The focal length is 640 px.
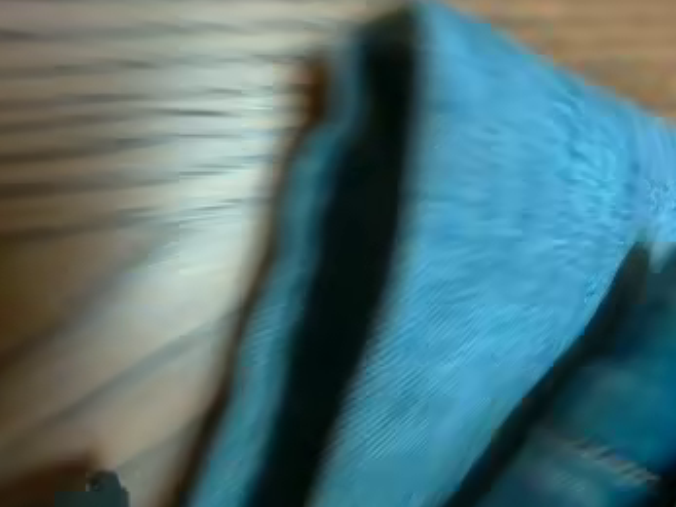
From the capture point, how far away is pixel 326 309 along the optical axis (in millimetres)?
116

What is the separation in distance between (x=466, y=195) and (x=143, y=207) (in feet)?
0.17

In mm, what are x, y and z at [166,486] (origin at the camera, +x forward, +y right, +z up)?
(111, -29, -40)

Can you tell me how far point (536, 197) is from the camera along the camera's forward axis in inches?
4.17

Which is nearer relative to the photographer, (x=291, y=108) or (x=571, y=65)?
(x=291, y=108)

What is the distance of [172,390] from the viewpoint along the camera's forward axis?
0.11 m

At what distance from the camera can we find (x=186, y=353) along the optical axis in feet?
0.36

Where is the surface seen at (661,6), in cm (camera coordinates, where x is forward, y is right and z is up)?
(14.2, 7.6, 5.8)

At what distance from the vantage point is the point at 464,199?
0.10 metres

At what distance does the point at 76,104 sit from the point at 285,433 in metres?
0.06

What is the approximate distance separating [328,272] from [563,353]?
0.148ft

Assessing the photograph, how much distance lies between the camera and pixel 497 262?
0.10 metres

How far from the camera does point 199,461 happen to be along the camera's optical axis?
11.2 cm

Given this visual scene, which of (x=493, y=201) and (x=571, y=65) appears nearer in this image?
(x=493, y=201)

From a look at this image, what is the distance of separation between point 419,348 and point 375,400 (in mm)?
11

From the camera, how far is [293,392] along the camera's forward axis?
4.53 inches

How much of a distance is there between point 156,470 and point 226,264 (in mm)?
37

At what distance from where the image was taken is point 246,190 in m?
0.11

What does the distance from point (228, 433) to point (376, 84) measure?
0.07 metres

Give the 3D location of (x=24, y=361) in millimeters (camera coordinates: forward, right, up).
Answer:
(103, -47, -17)
